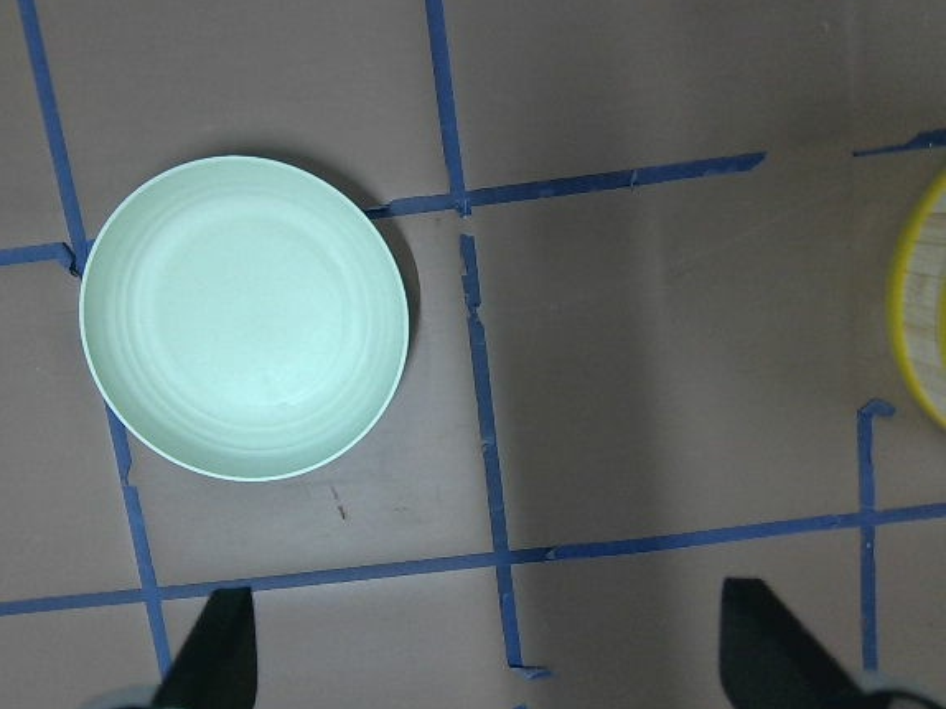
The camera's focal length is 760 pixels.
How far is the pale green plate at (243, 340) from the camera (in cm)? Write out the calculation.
True size ≈ 19.9 cm
Edge pixels: (124, 200), (362, 438)
Size in the image = √((362 - 124)² + (438 - 200)²) = 337 px
Depth = focal length × true size / size in the image = 760 × 19.9 / 337 = 44.9 cm
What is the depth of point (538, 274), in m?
0.477
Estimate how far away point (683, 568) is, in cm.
51.0
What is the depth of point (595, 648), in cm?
52.3
